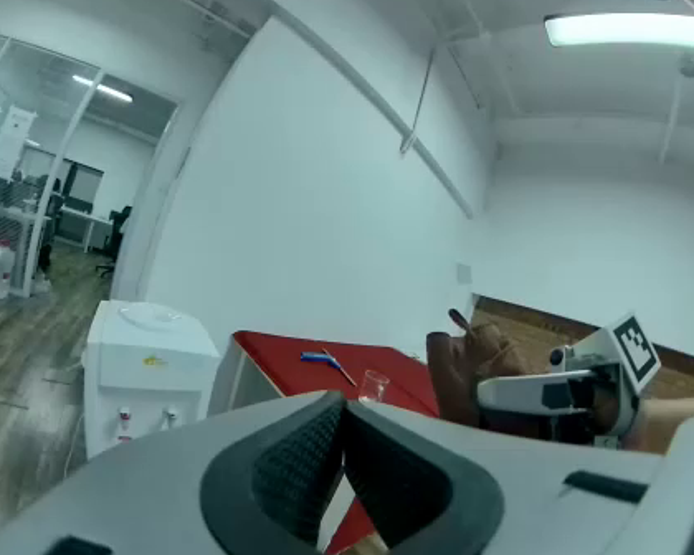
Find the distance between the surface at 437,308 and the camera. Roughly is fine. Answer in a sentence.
The distance between the lens and the surface at 437,308 is 2.2 m.
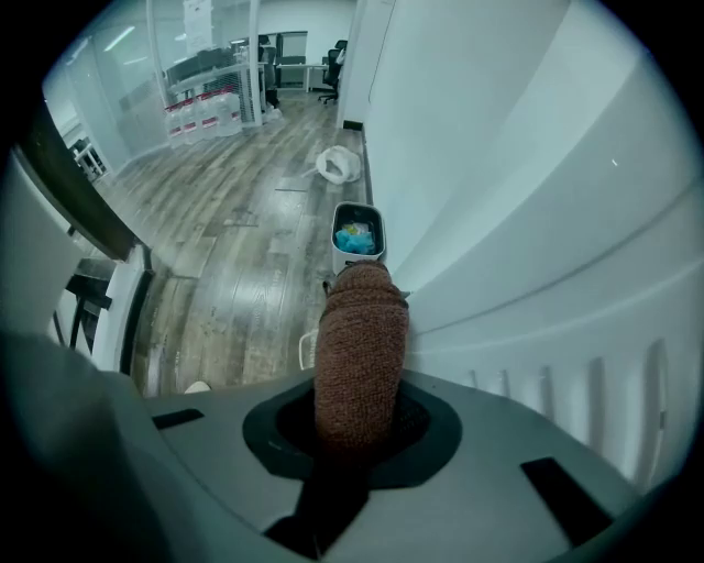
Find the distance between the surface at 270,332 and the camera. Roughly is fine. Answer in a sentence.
The distance between the lens and the surface at 270,332 is 0.5 m.
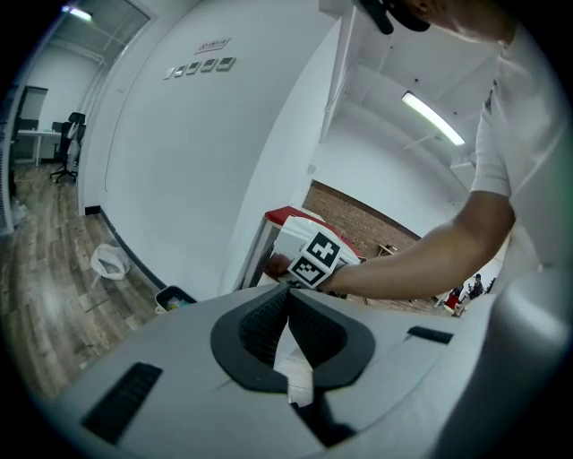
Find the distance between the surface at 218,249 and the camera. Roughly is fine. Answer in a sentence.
The distance between the lens and the surface at 218,249 is 0.6 m.
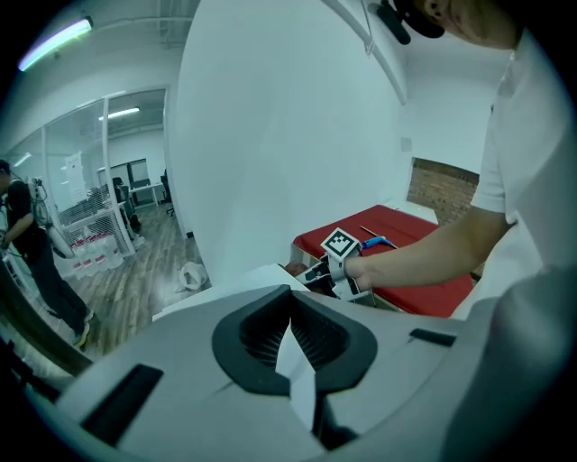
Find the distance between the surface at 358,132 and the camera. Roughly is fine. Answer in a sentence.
The distance between the lens and the surface at 358,132 is 0.7 m.
